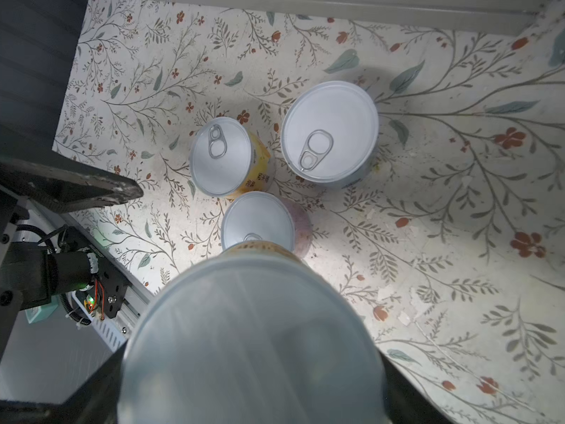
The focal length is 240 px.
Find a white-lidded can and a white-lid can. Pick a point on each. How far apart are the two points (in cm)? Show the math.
White-lidded can: at (331, 122), depth ≈ 18.8 cm
White-lid can: at (230, 158), depth ≈ 23.2 cm
Offset across the image ≈ 8.6 cm
Depth offset = 23.2 - 18.8 = 4.4 cm
Distance = √(offset across the image² + depth offset²) = √(8.6² + 4.4²) = 9.7 cm
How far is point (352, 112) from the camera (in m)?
0.180
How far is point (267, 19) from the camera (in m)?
0.287
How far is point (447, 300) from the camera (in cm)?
19.5
